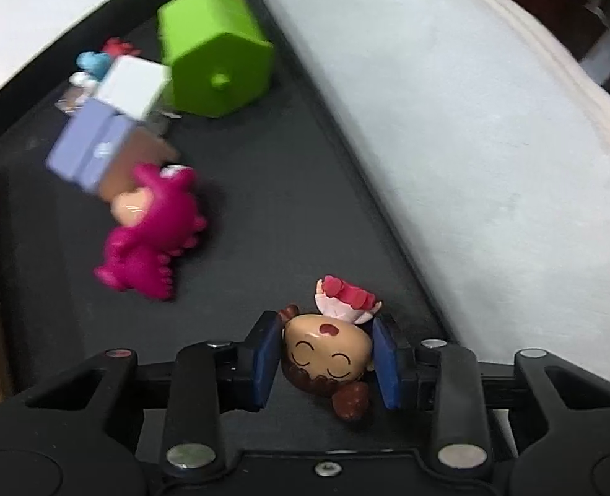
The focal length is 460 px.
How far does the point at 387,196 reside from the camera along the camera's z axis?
0.176 meters

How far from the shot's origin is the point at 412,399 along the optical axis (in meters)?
0.094

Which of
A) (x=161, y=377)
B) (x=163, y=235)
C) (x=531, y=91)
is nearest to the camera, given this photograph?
(x=161, y=377)

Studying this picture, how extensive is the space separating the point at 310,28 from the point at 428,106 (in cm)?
7.7

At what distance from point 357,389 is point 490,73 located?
138 millimetres

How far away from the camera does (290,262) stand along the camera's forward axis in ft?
0.613

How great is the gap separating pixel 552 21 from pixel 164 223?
1.627 feet

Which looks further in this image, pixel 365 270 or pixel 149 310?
pixel 149 310

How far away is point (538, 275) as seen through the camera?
0.486 ft

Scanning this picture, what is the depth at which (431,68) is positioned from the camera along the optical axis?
18.2cm

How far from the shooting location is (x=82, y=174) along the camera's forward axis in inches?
7.80

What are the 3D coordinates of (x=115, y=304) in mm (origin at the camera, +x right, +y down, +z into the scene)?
(-92, 29, 210)

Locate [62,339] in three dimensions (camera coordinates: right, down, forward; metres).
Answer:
(-0.128, 0.050, 0.216)

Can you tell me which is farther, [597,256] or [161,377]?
[597,256]

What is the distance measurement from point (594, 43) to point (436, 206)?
445mm

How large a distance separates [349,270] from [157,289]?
85 millimetres

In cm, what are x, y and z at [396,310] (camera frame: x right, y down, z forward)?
(3.4, 2.4, 17.0)

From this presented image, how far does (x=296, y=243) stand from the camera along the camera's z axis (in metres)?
0.188

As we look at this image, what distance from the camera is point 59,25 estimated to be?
0.998 ft

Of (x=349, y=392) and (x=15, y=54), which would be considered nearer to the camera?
(x=349, y=392)

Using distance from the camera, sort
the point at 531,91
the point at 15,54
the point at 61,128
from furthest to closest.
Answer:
1. the point at 15,54
2. the point at 61,128
3. the point at 531,91

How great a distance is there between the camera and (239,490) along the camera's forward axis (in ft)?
0.175

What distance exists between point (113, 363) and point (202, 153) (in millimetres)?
148
